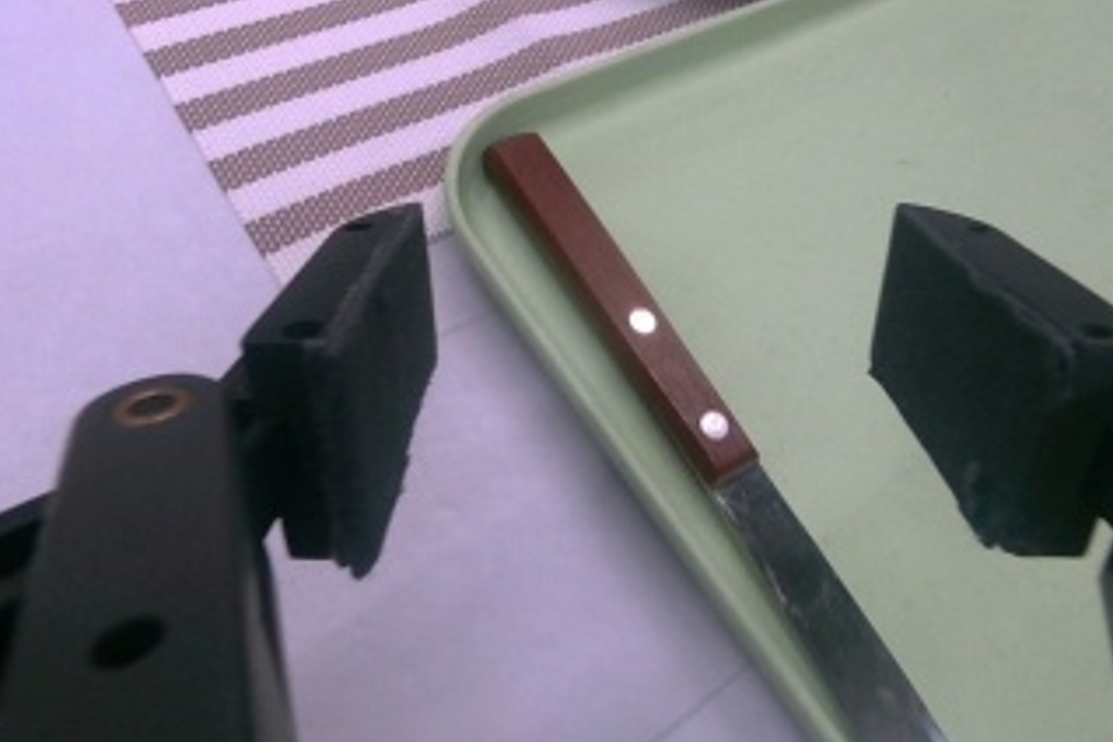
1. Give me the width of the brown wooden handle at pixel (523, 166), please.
1.4 centimeters.
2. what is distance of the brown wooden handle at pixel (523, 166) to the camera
18.7 centimeters.
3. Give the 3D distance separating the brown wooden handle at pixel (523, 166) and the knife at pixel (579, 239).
2.6 centimeters.
